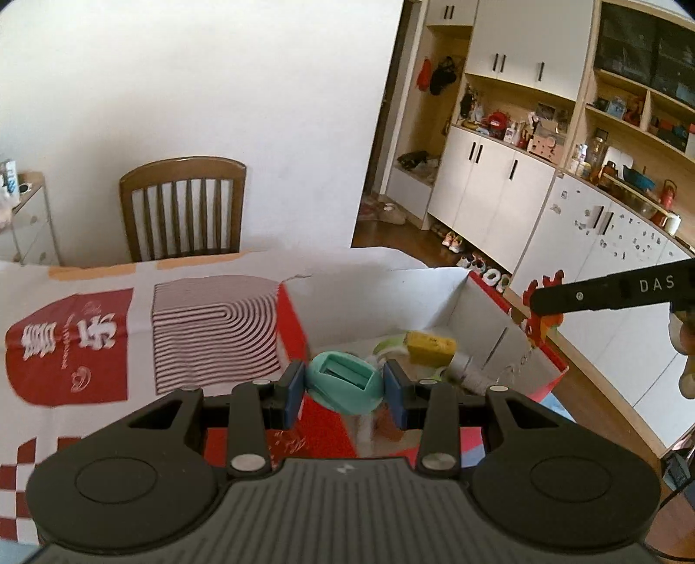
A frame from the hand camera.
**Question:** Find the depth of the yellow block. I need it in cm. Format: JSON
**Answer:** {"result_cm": 41.8}

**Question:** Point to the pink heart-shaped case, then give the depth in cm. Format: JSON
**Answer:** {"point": null, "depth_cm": null}

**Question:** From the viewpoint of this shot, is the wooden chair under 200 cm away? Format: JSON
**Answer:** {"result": true}

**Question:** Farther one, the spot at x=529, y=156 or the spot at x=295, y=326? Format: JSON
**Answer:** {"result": "spot at x=529, y=156"}

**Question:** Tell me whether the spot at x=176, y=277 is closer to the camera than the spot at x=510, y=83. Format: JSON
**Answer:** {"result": true}

